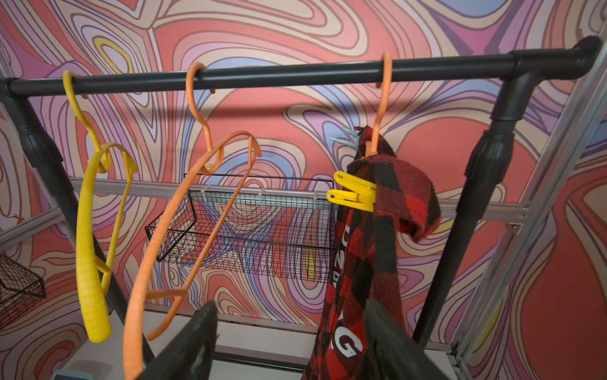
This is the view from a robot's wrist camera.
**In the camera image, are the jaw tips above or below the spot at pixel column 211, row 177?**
below

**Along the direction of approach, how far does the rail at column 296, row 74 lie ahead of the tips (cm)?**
roughly 18.6cm

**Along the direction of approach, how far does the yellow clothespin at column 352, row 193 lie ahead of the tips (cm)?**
roughly 9.2cm

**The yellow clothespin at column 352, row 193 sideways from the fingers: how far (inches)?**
1.7in to the right

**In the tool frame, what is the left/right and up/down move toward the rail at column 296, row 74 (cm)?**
0.3cm to the left / 8.9cm up

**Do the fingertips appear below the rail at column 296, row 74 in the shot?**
yes

